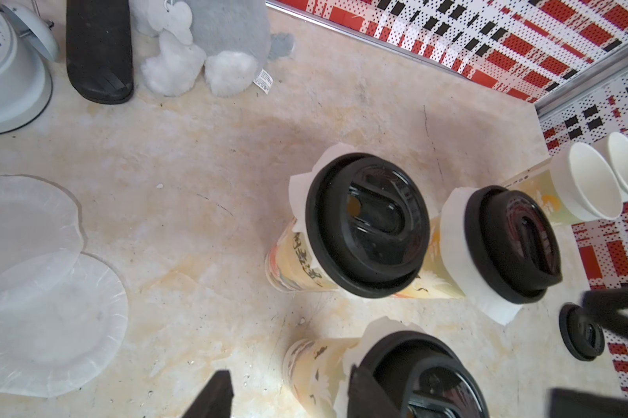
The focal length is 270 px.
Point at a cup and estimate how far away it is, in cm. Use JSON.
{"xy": [572, 182], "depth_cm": 28.4}
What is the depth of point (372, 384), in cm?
8.2
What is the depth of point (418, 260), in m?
0.16
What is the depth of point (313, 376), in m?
0.21
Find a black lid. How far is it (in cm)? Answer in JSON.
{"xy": [367, 218], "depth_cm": 16.0}
